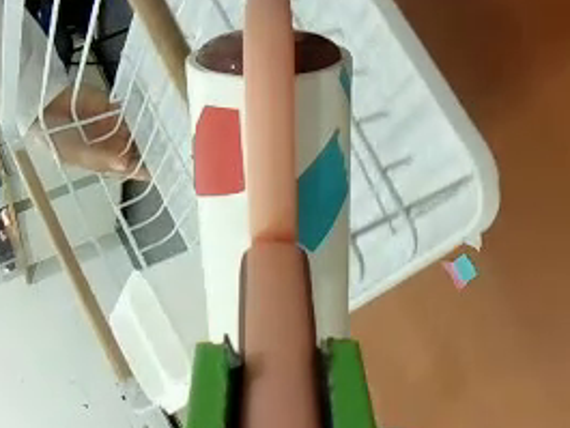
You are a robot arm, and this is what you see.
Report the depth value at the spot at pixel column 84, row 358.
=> 516.3 cm.
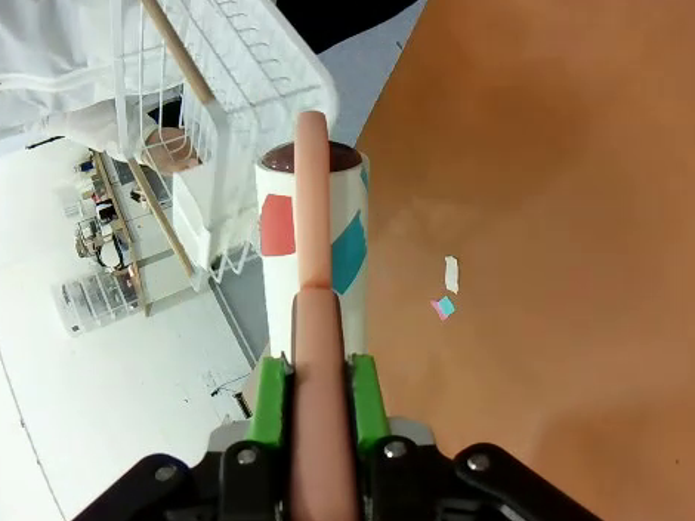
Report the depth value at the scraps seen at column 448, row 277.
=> 65.8 cm.
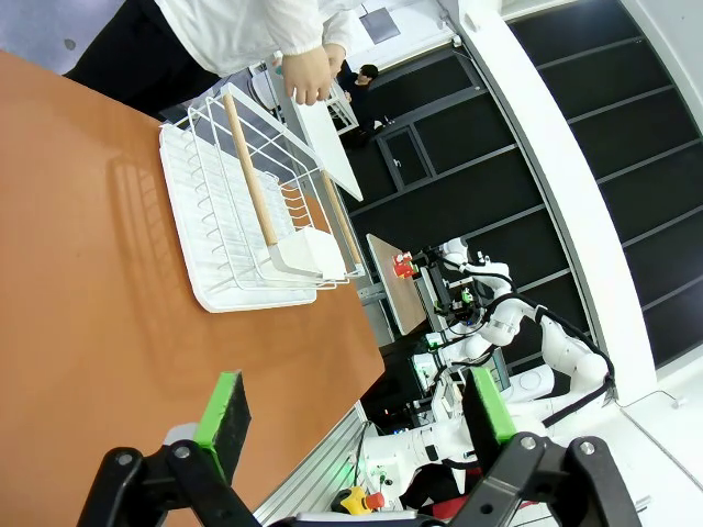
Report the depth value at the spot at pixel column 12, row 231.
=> 26.2 cm.
